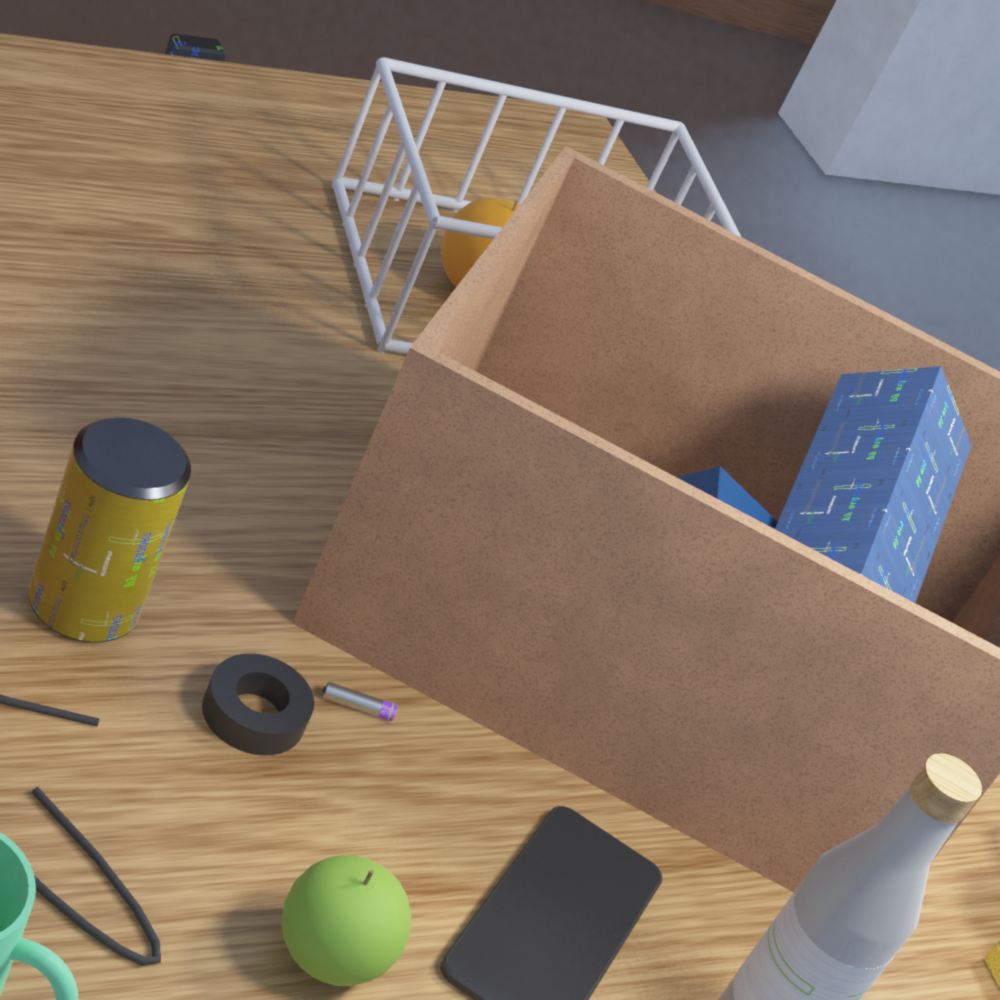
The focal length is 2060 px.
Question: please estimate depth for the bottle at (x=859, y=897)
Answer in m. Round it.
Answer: 1.0

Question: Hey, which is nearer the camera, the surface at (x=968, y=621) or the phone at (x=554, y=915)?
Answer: phone at (x=554, y=915)

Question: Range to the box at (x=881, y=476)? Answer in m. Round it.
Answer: 1.2

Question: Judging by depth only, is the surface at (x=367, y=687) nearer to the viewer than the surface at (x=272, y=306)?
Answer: yes

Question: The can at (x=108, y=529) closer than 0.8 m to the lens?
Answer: no

